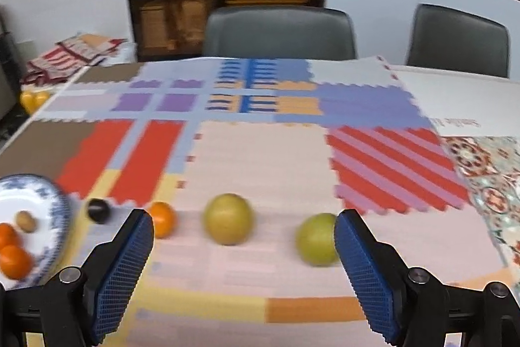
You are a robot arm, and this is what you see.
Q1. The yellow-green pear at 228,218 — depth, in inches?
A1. The depth is 10.7 in.

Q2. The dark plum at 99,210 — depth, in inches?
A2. The depth is 11.9 in.

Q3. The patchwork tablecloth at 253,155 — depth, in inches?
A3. The depth is 16.1 in.

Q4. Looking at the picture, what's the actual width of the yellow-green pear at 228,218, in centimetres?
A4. About 5.0 cm, judging by the image.

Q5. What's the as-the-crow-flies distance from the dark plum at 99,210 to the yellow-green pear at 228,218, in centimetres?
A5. They're about 14.7 cm apart.

